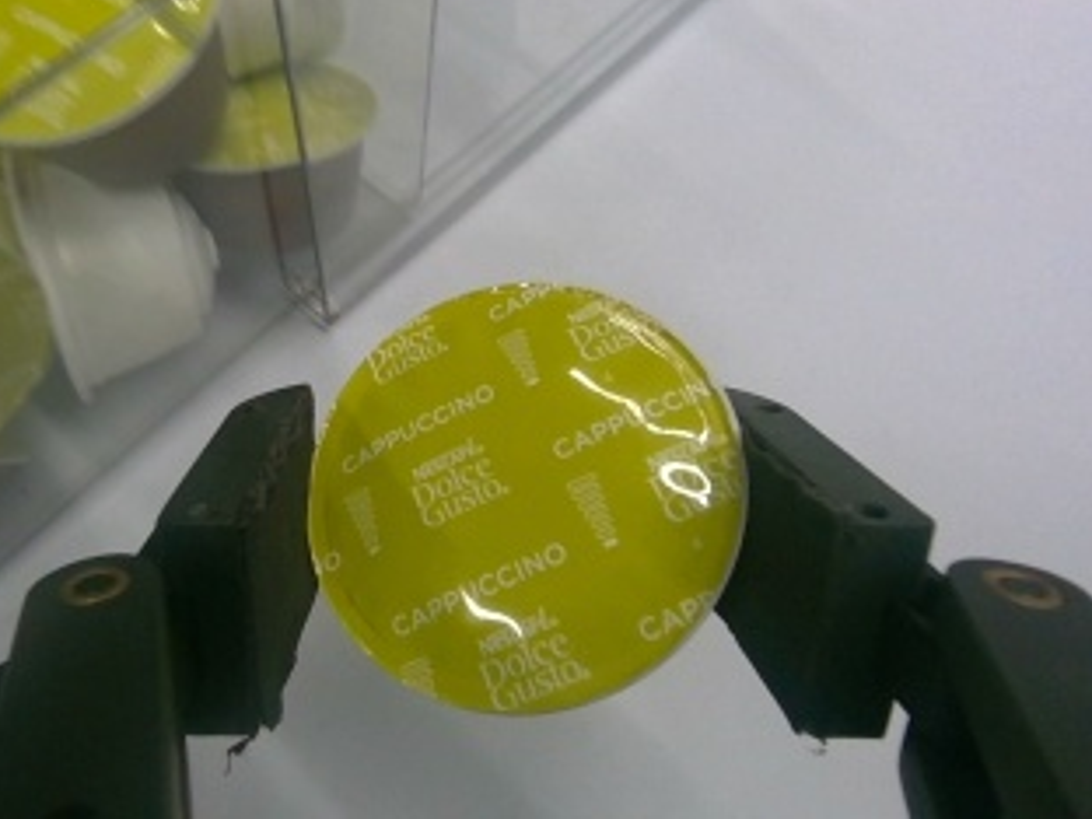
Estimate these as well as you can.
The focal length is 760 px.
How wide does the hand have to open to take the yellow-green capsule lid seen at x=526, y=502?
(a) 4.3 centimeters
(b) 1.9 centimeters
a
